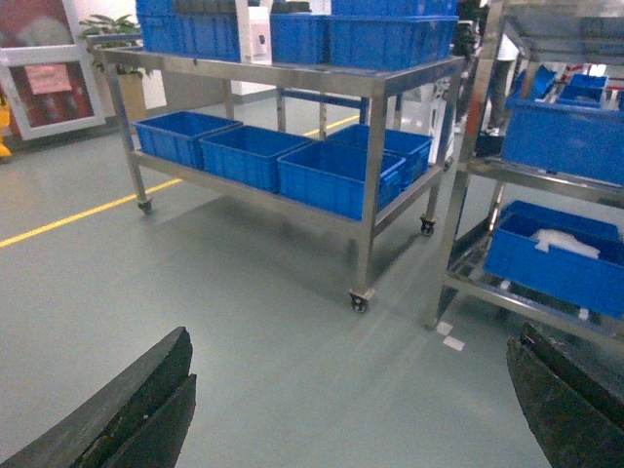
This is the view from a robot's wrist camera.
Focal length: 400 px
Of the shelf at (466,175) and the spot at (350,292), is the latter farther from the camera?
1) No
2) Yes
2
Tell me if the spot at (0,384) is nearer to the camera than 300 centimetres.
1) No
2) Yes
2
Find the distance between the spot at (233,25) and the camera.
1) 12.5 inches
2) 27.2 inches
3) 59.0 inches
3
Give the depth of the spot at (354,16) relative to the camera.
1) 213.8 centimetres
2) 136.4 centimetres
2
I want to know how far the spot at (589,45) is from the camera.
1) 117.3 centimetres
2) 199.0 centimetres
1
